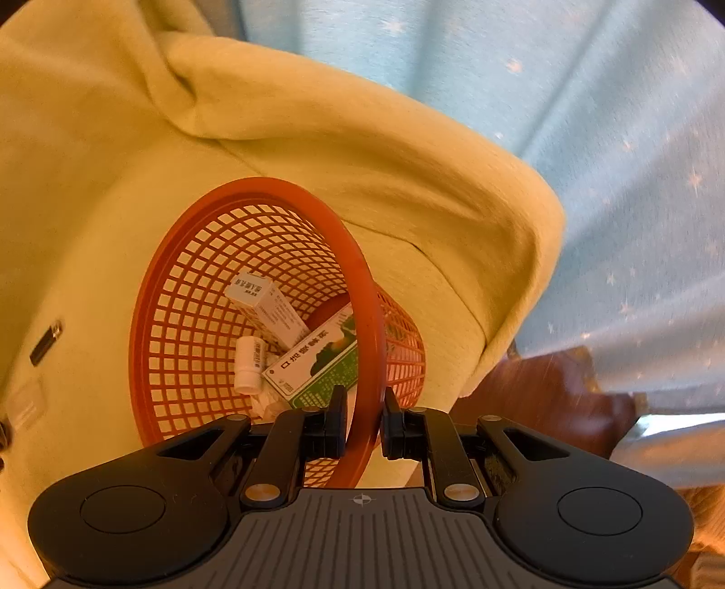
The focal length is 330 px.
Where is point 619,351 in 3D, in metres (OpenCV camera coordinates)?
(0.502, 0.076, 0.505)

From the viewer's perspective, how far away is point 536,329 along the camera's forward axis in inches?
19.67

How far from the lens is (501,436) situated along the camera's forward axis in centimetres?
7.4

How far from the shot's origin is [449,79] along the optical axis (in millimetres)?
241

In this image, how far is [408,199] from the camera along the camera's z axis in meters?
0.260

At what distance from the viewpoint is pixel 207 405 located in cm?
20.2

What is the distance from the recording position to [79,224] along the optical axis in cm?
29.3

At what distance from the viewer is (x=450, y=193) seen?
8.91 inches

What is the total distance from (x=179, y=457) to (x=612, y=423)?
97.0 centimetres

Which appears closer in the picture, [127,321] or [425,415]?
[425,415]

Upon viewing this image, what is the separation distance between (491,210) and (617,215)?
0.682 ft

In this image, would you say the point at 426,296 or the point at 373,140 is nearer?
the point at 373,140

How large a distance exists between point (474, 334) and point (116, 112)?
0.466m

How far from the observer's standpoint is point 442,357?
30.6 cm

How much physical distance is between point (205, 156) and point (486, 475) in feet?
1.364

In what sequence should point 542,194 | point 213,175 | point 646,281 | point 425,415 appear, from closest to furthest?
point 425,415, point 542,194, point 646,281, point 213,175

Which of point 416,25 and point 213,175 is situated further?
point 213,175

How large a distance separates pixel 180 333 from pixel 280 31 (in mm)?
322

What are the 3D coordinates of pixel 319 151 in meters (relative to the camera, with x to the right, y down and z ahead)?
(-0.033, -0.138, 0.265)

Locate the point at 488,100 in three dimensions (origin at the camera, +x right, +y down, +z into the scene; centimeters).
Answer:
(11.7, -19.0, 24.3)

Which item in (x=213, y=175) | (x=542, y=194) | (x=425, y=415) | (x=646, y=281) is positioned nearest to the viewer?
(x=425, y=415)

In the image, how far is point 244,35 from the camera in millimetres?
288

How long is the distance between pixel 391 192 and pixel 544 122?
0.189 metres
